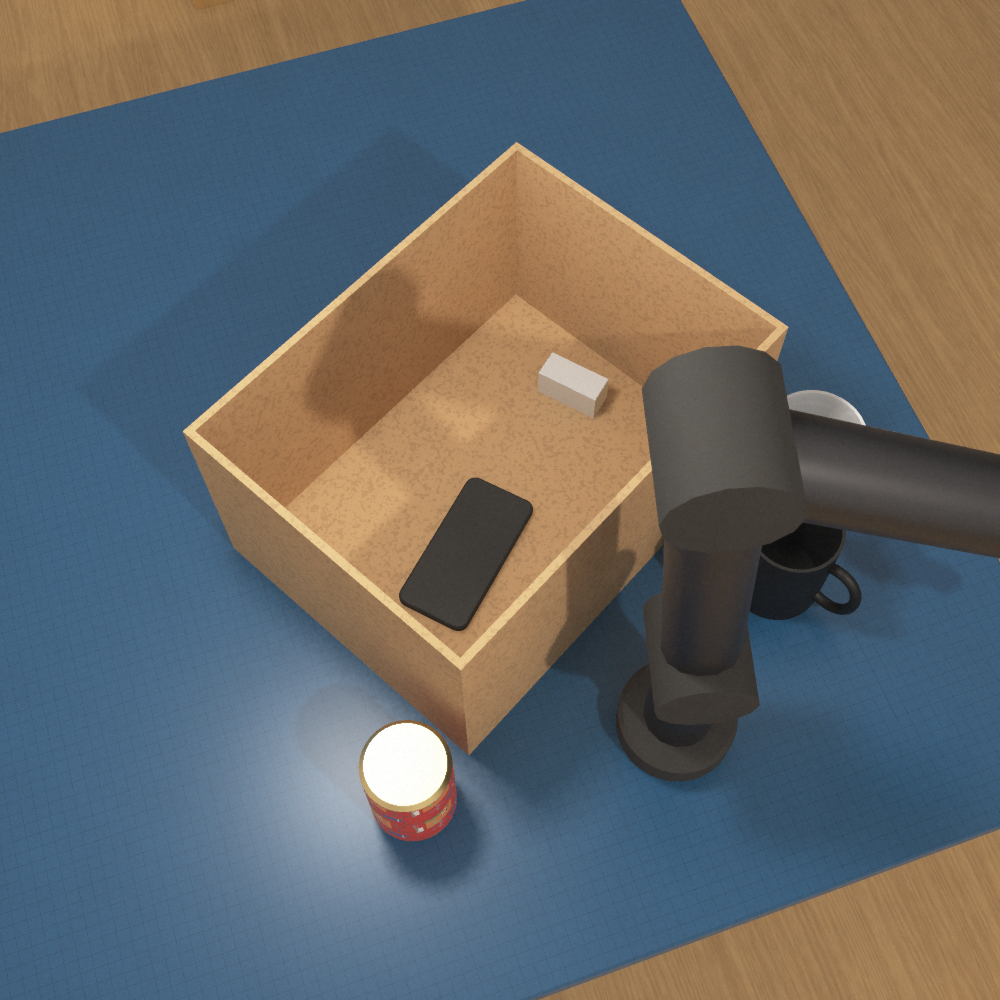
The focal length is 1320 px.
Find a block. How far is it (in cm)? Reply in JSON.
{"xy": [572, 385], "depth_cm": 127.6}
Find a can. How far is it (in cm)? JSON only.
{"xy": [409, 779], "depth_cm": 102.8}
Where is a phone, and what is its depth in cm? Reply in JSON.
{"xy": [466, 554], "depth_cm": 122.4}
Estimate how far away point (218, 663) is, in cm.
118.8
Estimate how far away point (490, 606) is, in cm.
120.9
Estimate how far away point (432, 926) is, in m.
1.084
